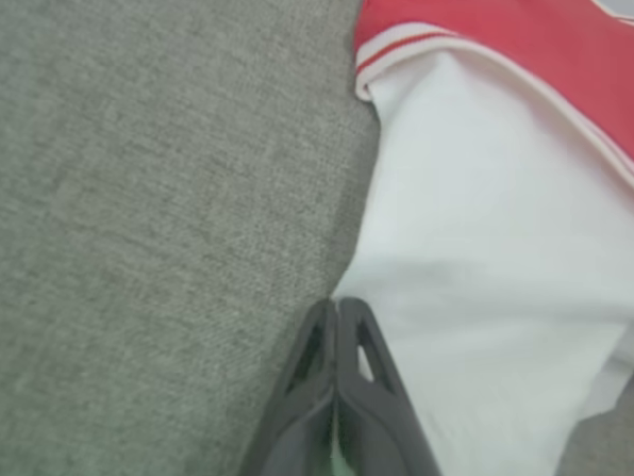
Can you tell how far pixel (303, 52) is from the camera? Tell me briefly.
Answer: 14.4 cm, roughly.
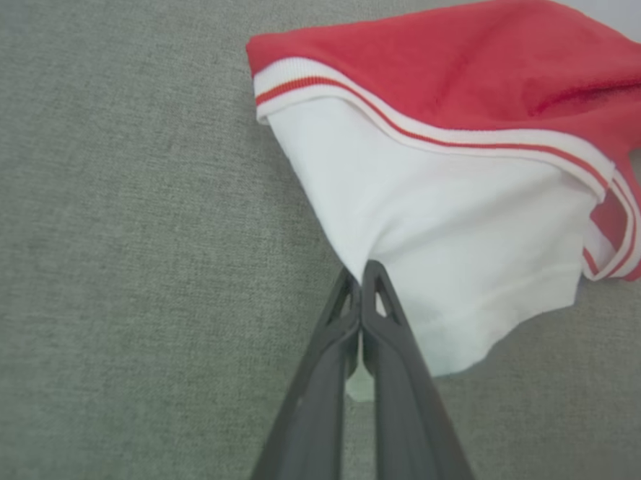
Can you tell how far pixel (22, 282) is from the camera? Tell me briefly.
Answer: 12.2 cm, roughly.
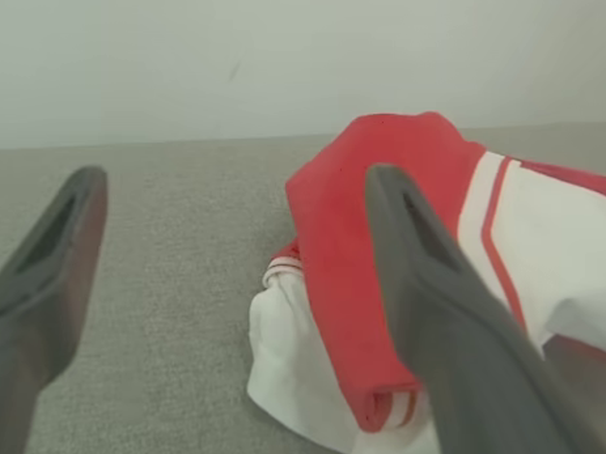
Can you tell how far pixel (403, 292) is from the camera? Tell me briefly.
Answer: 9.1 cm, roughly.
